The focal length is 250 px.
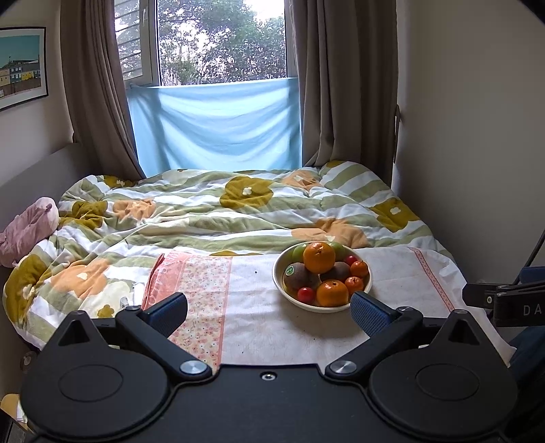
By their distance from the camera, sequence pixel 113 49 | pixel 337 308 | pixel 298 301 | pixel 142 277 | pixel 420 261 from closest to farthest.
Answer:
pixel 337 308 → pixel 298 301 → pixel 420 261 → pixel 142 277 → pixel 113 49

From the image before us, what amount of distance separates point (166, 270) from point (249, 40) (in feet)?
5.010

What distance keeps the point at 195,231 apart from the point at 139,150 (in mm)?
1046

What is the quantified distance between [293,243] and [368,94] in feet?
3.561

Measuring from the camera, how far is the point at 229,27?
1.213 metres

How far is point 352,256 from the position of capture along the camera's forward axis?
513 millimetres

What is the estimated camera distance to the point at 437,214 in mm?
1100

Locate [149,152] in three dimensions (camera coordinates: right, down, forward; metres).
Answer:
(-0.854, -0.605, 1.610)

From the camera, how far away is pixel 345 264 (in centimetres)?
49.5

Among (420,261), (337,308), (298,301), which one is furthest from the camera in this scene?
(420,261)

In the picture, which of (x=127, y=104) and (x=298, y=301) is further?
(x=127, y=104)

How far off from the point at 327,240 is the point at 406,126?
0.981 m

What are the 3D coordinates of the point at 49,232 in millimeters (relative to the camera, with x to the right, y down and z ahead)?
(-990, -21, 834)

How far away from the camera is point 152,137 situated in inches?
61.41

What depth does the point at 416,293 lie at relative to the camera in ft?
1.511

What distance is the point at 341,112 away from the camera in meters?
1.253

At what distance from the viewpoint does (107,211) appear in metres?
1.064

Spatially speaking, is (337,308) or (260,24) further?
(260,24)

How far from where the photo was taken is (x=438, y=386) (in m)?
0.046

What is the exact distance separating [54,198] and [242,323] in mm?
1335

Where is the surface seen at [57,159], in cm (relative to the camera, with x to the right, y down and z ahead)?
(-128.2, -47.2, 109.1)

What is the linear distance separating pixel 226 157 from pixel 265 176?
1.366 ft

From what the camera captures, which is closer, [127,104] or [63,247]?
[63,247]
